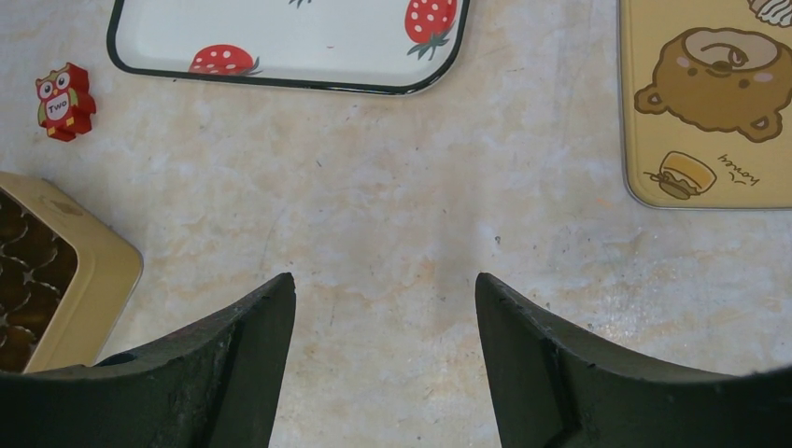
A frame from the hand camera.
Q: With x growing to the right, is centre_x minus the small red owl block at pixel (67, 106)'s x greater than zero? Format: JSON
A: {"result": "yes"}
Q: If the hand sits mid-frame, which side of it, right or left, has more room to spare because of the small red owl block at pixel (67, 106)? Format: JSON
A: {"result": "right"}
